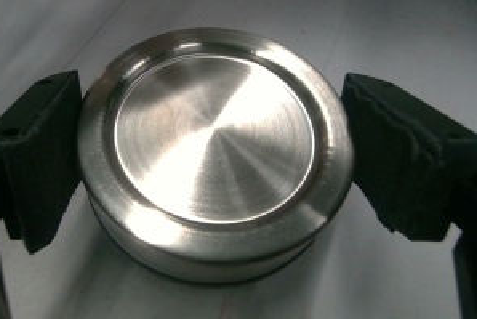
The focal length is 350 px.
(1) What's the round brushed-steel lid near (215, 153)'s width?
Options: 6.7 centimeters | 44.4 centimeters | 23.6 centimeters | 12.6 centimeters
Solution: 6.7 centimeters
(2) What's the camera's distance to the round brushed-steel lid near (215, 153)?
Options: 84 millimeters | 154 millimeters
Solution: 84 millimeters
